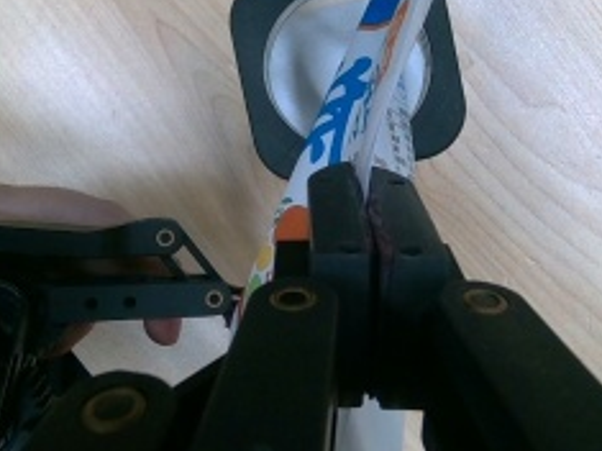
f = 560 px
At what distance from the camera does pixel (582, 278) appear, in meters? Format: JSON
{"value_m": 0.27}
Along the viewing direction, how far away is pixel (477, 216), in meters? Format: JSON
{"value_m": 0.27}
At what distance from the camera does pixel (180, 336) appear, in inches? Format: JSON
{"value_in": 11}
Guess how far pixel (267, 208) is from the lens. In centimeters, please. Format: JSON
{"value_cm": 28}
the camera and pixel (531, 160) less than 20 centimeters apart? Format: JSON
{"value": false}
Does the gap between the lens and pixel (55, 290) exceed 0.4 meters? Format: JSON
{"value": false}
